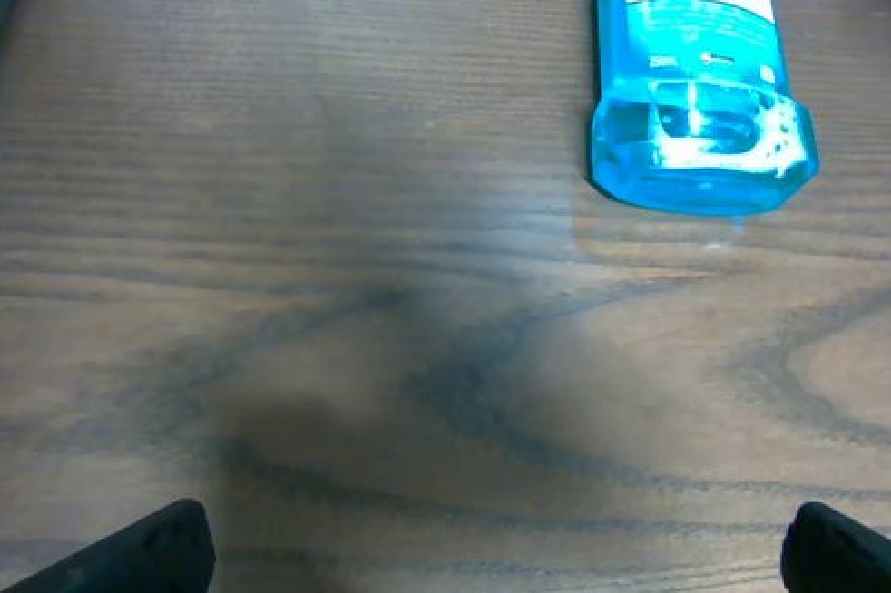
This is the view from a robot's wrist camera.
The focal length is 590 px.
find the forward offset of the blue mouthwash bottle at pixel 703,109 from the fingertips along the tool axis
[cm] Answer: 13.0 centimetres
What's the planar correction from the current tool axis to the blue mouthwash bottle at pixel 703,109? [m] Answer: Right 0.068 metres and up 0.052 metres
